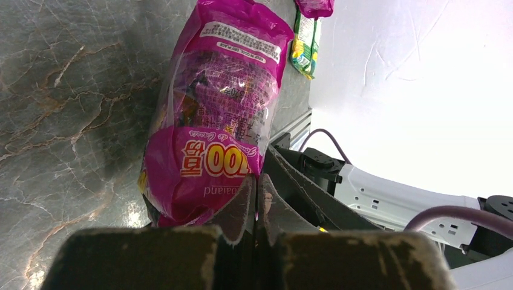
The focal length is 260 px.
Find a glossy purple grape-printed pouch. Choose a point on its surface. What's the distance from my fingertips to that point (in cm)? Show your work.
Where the fingertips would meet: at (257, 178), depth ≈ 14.9 cm
Glossy purple grape-printed pouch: at (207, 144), depth ≈ 14.4 cm
Ahead = object depth − fingertip depth = 14.4 − 14.9 = -0.5 cm
Right of the fingertips ≈ -2.7 cm
Down from the fingertips ≈ -1.9 cm
Straight-line distance = √(ahead² + right² + down²) = √((-0.5)² + (-2.7)² + (-1.9)²) = 3.3 cm
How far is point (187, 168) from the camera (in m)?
0.14
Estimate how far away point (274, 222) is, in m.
0.08
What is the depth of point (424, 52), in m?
0.61
